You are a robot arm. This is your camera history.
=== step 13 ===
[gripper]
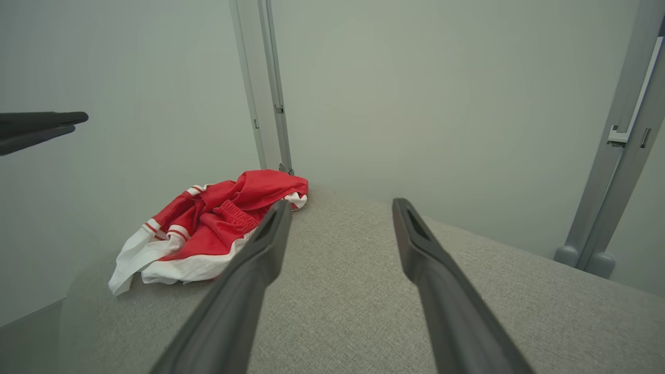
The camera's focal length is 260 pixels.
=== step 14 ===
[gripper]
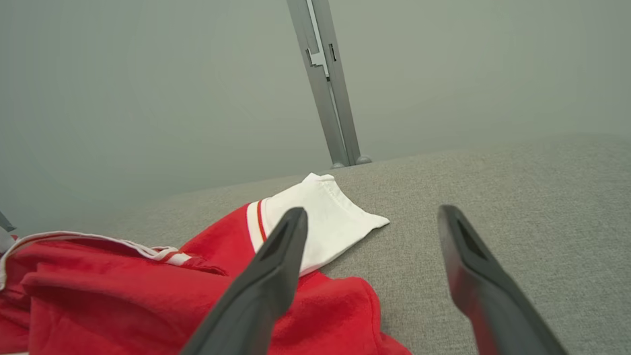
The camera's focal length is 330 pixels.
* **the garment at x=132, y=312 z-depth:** 22.6 centimetres.
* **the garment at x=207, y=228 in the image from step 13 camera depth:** 34.7 centimetres.
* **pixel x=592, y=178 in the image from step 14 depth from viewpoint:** 30.6 centimetres.
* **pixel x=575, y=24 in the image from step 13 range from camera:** 37.6 centimetres.
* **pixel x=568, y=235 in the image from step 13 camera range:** 49.3 centimetres.
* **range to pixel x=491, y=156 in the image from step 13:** 54.2 centimetres.
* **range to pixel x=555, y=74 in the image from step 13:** 42.1 centimetres.
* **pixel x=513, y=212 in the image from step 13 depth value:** 55.0 centimetres.
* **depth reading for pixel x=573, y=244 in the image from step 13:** 49.3 centimetres.
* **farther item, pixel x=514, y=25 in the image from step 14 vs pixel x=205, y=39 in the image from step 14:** Pixel x=205, y=39 in the image from step 14.
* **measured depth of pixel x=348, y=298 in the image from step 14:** 20.9 centimetres.
